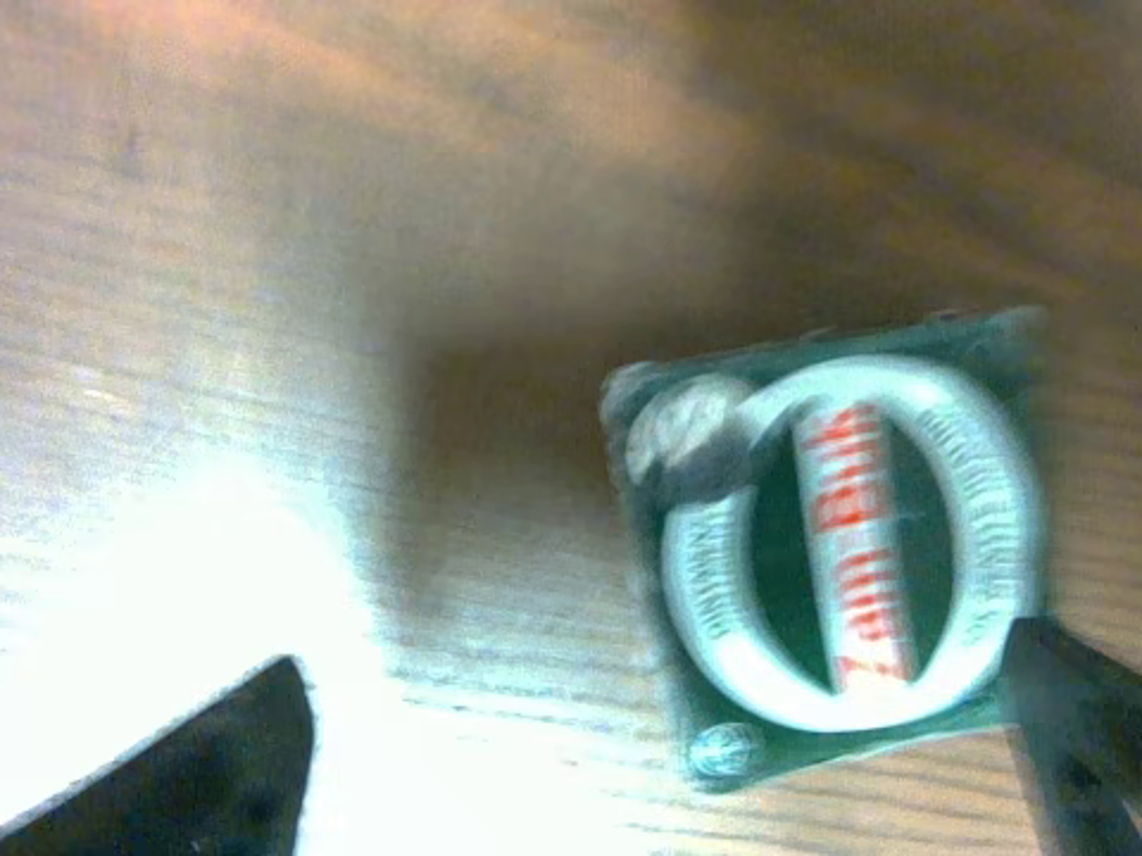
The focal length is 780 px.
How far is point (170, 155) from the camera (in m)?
0.122
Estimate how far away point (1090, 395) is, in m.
0.144
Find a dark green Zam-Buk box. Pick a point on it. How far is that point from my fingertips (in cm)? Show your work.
Where the fingertips would meet: at (638, 708), depth ≈ 9.5 cm
Dark green Zam-Buk box: at (824, 467), depth ≈ 11.4 cm
Forward = object depth - fingertip depth = 11.4 - 9.5 = 1.9 cm
Right of the fingertips ≈ 2.7 cm
Down from the fingertips ≈ -2.9 cm
Total distance = √(forward² + right² + down²) = √(1.9² + 2.7² + (-2.9)²) = 4.4 cm
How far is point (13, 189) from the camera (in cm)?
11.9
